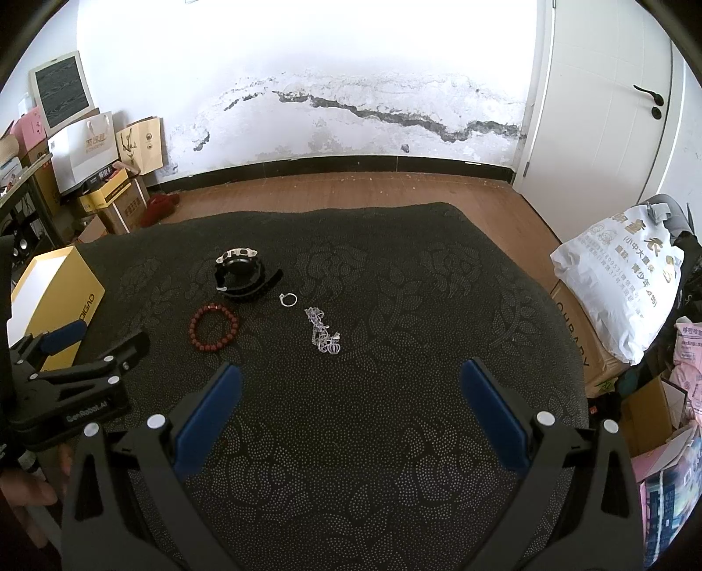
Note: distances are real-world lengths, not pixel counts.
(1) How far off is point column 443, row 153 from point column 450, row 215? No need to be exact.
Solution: 1243 millimeters
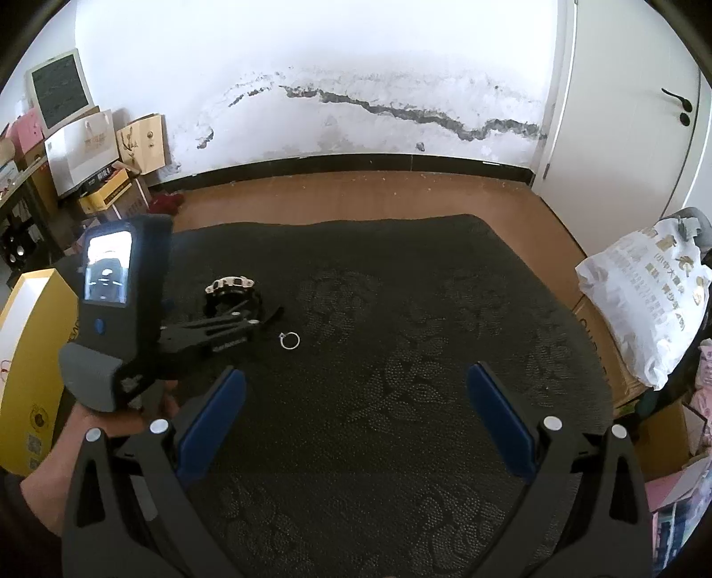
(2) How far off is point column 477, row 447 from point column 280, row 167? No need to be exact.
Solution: 1559 millimeters
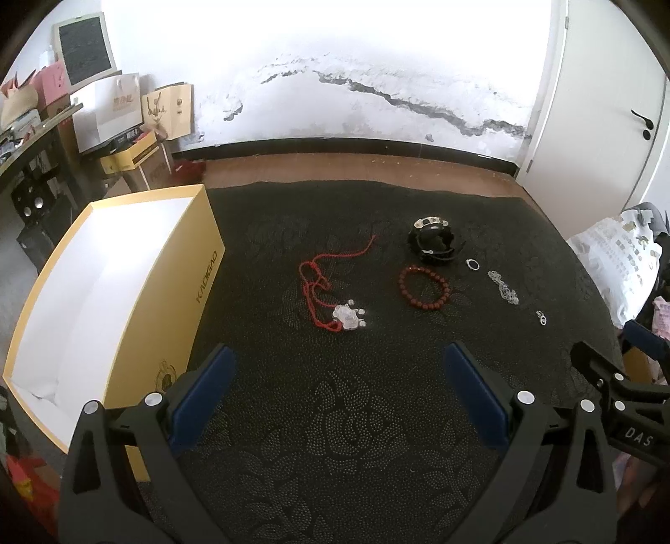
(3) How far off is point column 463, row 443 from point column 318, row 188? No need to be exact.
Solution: 430 millimeters
